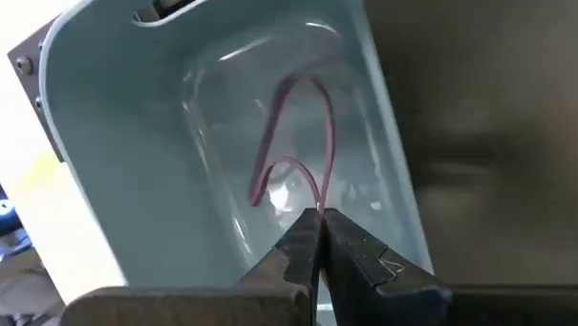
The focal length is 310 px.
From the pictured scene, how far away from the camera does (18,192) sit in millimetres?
236

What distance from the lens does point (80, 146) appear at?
0.354ft

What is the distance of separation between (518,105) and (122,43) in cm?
14.3

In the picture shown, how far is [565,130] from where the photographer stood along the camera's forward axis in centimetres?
10.4

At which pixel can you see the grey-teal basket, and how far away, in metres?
(110, 156), 0.117 metres

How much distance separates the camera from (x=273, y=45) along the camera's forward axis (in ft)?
0.436

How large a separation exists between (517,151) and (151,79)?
0.149m

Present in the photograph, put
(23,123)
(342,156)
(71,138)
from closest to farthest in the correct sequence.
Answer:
(71,138) → (342,156) → (23,123)

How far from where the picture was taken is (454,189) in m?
0.122

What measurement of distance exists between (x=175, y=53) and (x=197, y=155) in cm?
4.9

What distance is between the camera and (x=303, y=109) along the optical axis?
0.136 m

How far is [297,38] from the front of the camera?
12.8 centimetres

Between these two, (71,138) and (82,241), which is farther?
(82,241)

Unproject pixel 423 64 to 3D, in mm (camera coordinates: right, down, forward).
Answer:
(50, -37, 115)

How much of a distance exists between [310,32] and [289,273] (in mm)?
99

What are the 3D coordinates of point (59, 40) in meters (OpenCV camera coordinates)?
(-0.070, -0.037, 0.095)

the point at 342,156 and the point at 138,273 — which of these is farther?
the point at 342,156

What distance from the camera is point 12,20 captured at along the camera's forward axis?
7.34 inches
